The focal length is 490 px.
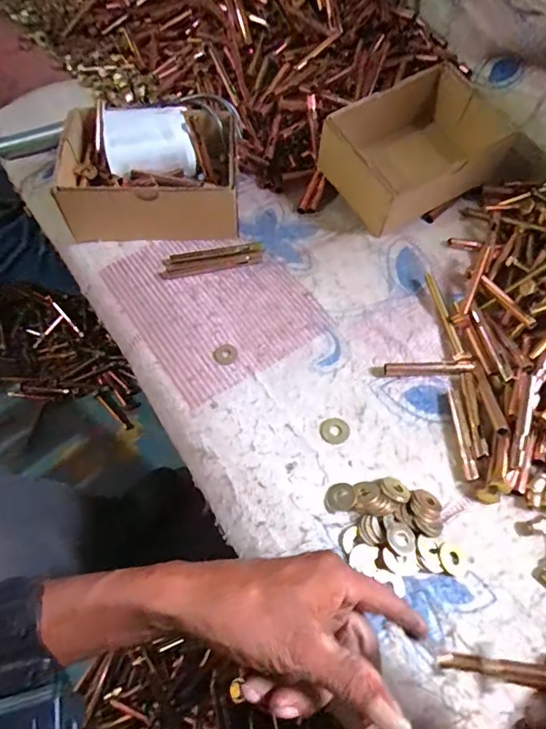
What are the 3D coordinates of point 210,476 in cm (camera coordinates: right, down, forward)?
(-5.3, 9.5, 41.2)

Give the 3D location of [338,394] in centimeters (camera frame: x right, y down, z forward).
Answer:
(6.2, 2.8, 45.4)

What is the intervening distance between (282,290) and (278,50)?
352 mm

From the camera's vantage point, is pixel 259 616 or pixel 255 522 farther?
pixel 255 522

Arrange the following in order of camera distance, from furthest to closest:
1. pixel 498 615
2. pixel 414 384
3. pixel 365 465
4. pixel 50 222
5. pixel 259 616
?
pixel 50 222
pixel 414 384
pixel 365 465
pixel 498 615
pixel 259 616

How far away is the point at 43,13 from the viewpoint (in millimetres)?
775

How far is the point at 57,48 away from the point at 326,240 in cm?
55.7

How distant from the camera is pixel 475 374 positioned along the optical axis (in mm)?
455

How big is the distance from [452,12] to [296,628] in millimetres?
803

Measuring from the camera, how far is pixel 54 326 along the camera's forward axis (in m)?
1.027

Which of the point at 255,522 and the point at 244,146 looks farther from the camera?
the point at 244,146

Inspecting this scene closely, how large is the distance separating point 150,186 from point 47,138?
0.215m

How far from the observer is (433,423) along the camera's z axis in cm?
43.9

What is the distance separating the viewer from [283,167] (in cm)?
61.5

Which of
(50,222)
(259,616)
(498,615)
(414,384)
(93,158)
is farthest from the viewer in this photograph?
(50,222)

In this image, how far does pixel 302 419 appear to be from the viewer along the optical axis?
437 mm

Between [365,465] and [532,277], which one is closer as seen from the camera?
[365,465]

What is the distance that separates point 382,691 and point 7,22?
38.37 inches

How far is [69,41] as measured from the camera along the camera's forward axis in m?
0.763

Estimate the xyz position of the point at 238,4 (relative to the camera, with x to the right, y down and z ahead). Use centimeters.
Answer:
(-4.6, -48.4, 65.1)

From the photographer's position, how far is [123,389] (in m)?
1.010

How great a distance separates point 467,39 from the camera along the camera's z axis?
2.209ft

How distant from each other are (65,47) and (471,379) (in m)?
0.755
